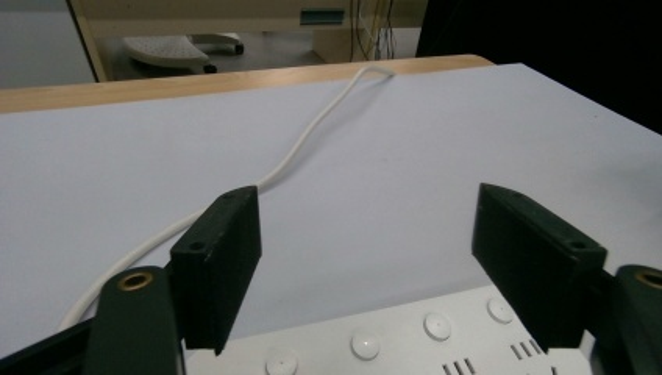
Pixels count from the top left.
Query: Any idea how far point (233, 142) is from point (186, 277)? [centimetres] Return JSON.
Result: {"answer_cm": 27.3}
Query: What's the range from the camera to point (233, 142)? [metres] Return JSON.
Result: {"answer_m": 0.325}
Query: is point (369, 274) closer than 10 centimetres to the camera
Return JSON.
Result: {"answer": false}
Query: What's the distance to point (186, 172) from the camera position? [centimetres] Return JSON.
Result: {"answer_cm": 28.7}
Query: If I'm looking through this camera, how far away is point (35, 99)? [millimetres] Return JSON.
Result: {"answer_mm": 369}
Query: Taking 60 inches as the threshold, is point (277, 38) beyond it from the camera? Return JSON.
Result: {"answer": true}
